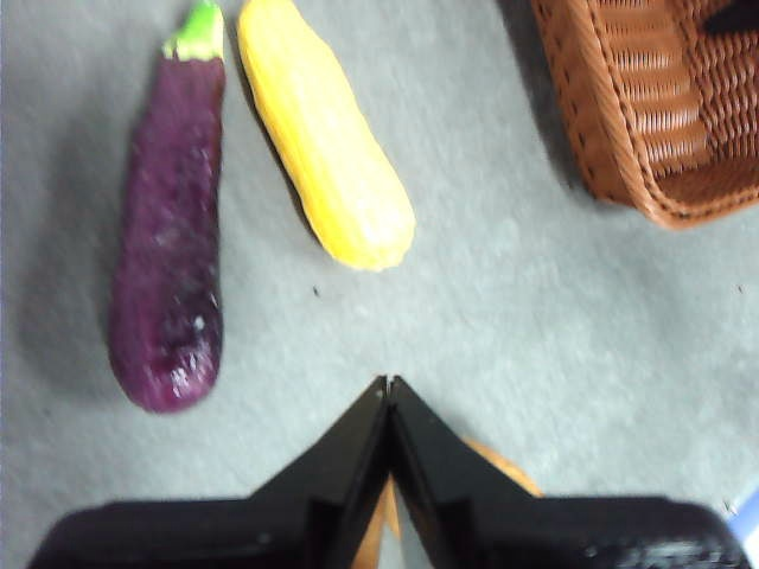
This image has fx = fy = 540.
What is the true length of the eggplant, not its size in pixels? Answer in a sentence.
Answer: I'd put the eggplant at 153 millimeters.
